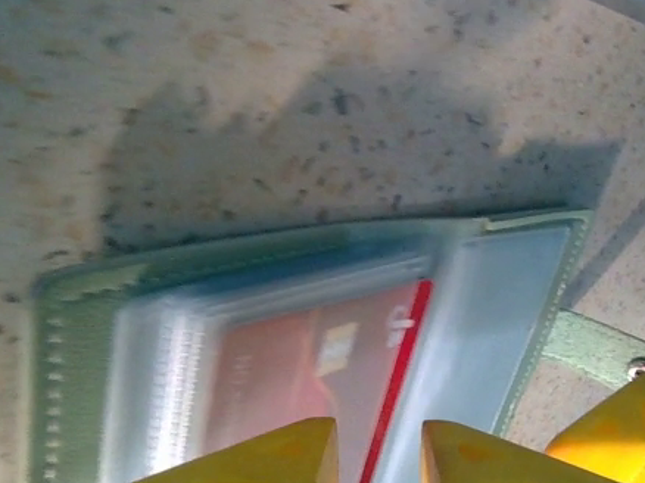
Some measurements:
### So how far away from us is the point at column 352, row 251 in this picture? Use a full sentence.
From where the picture was taken, the point at column 352, row 251 is about 4.4 in away.

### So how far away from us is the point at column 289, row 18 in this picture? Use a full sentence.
From where the picture was taken, the point at column 289, row 18 is about 3.5 in away.

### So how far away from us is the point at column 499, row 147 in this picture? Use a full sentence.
From where the picture was taken, the point at column 499, row 147 is about 5.5 in away.

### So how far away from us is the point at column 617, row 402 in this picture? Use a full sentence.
From where the picture was taken, the point at column 617, row 402 is about 5.0 in away.

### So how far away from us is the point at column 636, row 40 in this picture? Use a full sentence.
From where the picture was taken, the point at column 636, row 40 is about 6.3 in away.

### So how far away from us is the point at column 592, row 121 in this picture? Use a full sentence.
From where the picture was taken, the point at column 592, row 121 is about 6.4 in away.

